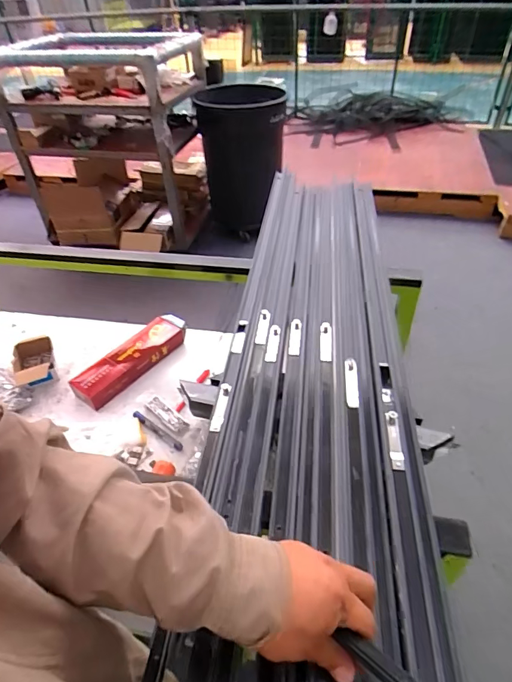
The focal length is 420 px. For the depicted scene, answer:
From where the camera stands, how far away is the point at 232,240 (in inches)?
104.12

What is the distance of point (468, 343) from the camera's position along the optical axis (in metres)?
1.90

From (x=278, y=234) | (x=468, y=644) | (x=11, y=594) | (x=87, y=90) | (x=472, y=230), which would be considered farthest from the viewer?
(x=472, y=230)

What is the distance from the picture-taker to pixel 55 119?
2.17 meters

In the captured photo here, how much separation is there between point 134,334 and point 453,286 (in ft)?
5.62

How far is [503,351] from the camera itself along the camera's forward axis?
186.4 centimetres

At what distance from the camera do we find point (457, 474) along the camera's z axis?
53.45 inches

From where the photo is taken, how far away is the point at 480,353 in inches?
72.93

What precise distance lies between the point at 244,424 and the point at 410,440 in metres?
0.22

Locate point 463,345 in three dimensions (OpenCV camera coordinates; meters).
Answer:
(0.940, 0.018, 1.897)

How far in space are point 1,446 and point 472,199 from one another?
282.7cm

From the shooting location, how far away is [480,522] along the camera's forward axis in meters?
1.26

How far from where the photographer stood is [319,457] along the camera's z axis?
1.837 feet

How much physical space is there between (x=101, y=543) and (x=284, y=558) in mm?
147

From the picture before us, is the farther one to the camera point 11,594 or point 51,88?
point 51,88

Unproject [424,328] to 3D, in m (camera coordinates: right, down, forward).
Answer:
(0.784, -0.059, 1.948)

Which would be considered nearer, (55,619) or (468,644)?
(55,619)

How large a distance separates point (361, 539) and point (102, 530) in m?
0.28

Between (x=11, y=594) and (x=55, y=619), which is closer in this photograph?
(x=11, y=594)

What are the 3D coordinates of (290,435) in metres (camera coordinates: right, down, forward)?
(0.048, 0.132, 0.592)

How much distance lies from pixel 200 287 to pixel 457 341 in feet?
4.97

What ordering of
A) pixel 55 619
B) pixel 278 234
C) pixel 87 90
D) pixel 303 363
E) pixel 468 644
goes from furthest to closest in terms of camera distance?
1. pixel 87 90
2. pixel 468 644
3. pixel 278 234
4. pixel 303 363
5. pixel 55 619

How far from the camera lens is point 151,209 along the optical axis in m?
2.54
